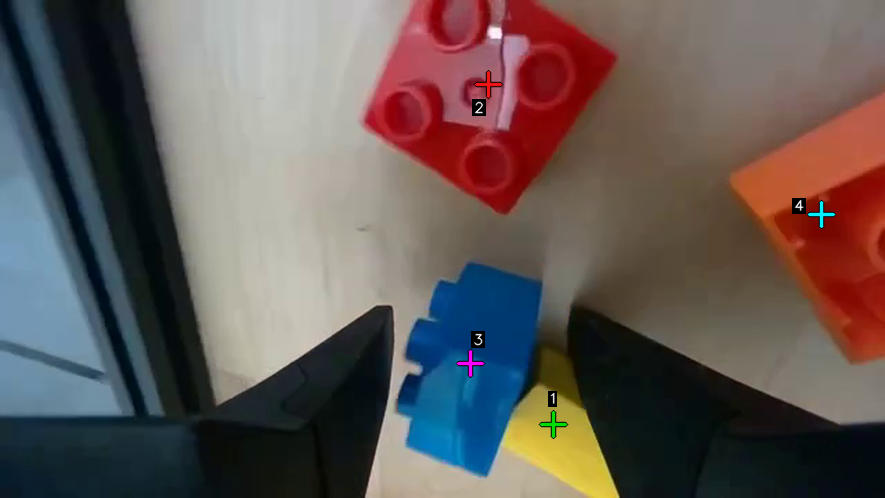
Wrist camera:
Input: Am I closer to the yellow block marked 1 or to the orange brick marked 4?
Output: the yellow block
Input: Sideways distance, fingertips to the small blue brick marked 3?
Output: left by 5 mm
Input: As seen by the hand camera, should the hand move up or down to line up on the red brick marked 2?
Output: up
